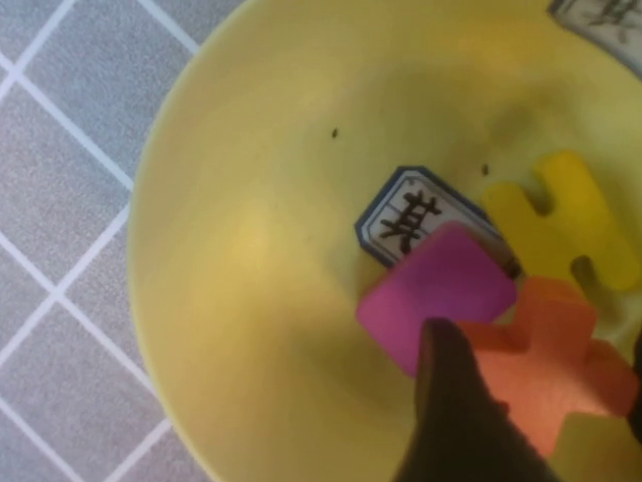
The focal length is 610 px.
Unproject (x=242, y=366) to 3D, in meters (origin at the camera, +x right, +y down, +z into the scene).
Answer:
(-0.019, 0.030, 0.147)

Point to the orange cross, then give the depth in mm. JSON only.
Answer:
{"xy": [549, 359], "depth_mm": 120}

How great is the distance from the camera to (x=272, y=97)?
0.459 feet

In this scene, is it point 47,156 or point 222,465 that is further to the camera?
point 47,156

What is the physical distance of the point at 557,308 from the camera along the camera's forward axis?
11.9 centimetres

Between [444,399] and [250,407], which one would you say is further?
[250,407]

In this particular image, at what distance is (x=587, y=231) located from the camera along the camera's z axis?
0.143 meters

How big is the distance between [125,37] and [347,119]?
66mm

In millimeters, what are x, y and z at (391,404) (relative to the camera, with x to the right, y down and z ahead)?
(18, 43, 160)

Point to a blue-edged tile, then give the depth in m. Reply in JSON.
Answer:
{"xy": [401, 216], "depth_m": 0.159}

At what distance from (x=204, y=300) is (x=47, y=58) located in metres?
0.087

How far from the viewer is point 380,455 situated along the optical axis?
0.146 m

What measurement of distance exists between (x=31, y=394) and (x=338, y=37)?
0.141 metres

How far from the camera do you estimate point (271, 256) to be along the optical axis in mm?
166

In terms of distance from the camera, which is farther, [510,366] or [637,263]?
[637,263]

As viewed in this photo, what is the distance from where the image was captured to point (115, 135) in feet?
0.568

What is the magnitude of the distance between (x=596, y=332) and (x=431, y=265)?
45 millimetres

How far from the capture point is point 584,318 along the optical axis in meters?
0.119

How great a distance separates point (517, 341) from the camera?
0.124 metres
